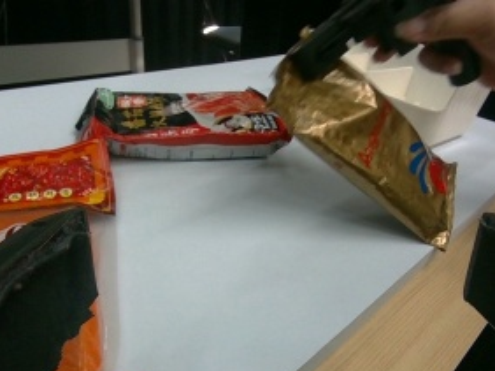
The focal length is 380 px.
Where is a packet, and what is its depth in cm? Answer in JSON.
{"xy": [337, 113], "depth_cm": 26.5}
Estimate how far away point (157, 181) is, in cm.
33.4
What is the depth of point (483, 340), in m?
0.251
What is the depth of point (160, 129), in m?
0.377
